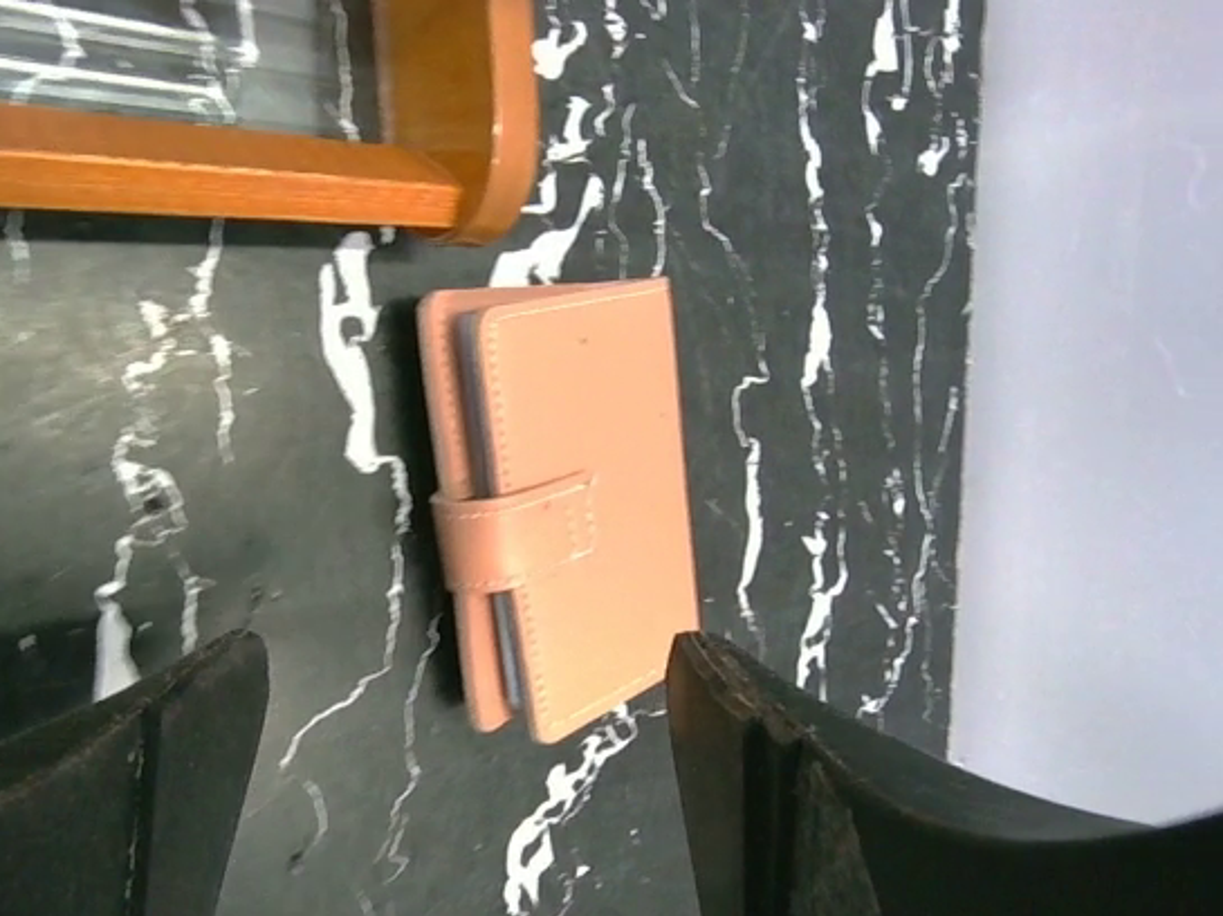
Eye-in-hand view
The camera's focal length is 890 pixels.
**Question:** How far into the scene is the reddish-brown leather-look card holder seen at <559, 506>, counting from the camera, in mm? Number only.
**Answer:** 205

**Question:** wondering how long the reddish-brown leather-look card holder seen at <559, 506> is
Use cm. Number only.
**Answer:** 10.6

